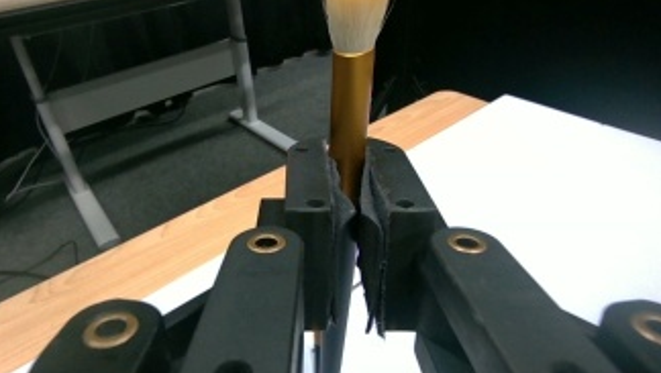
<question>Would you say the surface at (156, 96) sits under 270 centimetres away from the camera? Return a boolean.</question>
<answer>true</answer>
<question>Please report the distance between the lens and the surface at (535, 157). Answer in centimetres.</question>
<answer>48.9 centimetres</answer>
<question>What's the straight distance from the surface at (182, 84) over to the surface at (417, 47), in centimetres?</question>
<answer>89.7 centimetres</answer>
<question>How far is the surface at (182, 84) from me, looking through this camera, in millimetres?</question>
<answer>1716 millimetres</answer>
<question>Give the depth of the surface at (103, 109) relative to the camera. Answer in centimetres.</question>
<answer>154.8 centimetres</answer>
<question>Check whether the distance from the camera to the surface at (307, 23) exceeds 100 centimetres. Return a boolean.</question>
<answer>true</answer>
